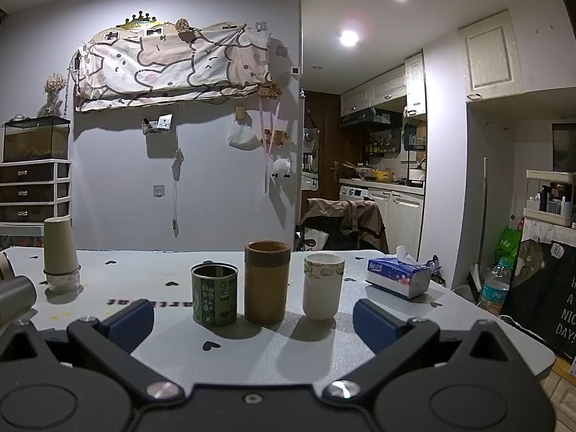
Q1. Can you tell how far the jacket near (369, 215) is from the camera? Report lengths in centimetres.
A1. Approximately 148.4 cm

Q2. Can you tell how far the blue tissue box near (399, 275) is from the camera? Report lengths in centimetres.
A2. Approximately 55.0 cm

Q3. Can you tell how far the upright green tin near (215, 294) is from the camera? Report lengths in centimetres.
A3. Approximately 43.9 cm

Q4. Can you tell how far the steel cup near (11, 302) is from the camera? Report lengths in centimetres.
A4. Approximately 35.2 cm

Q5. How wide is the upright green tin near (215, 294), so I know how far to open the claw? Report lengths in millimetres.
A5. Approximately 67 mm

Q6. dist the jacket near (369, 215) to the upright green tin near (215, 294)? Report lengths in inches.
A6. Approximately 48.4 in

